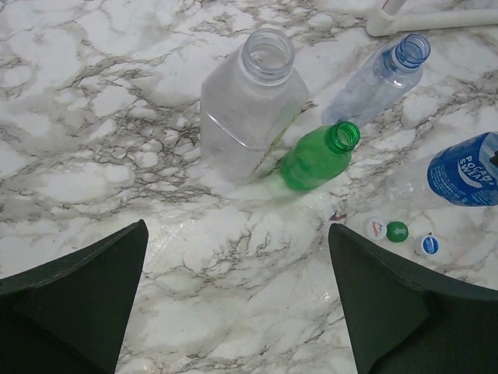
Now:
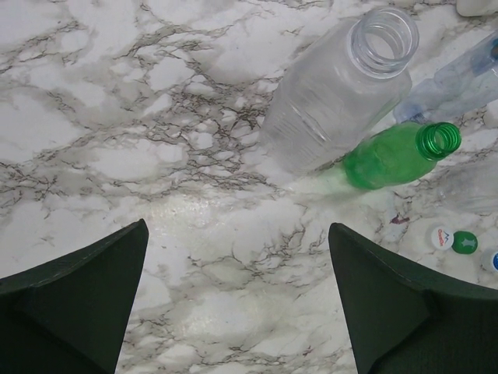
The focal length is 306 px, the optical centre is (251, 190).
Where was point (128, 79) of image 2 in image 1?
[72, 107]
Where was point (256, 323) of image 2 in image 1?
[211, 328]
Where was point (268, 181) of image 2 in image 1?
[212, 192]
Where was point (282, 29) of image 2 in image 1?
[215, 54]
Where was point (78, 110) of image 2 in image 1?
[23, 139]
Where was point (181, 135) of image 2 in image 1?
[127, 156]
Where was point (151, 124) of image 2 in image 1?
[97, 148]
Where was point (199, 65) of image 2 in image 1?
[140, 90]
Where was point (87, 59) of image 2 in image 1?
[31, 92]
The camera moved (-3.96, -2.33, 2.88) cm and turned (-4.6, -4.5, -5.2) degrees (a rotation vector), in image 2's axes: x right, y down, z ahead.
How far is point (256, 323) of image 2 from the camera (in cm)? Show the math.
Same point in image 1: (211, 328)
Lens distortion: small
Corrected for the turn = (211, 328) rotated by (4.6, 4.5, 5.2) degrees = (225, 296)
Shift in x = 225 - 256 = -31 px
Pixels from centre = 225 - 251 = -26 px
Depth = (focal length · move right - pixels from centre · move ahead) / shift = (306 · (-3.96) - (-26) · 2.88) / (-31) = (-1211.76 - (-74.88)) / (-31) = -1136.88 / (-31) = 36.7 cm
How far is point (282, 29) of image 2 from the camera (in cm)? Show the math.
Same point in image 1: (215, 54)
Lens distortion: small
Corrected for the turn = (215, 54) rotated by (4.6, 4.5, 5.2) degrees = (252, 22)
Shift in x = 252 - 282 = -30 px
Pixels from centre = 252 - 251 = 1 px
Depth = (focal length · move right - pixels from centre · move ahead) / shift = (306 · (-3.96) - 1 · 2.88) / (-30) = (-1211.76 - 2.88) / (-30) = -1214.64 / (-30) = 40.5 cm
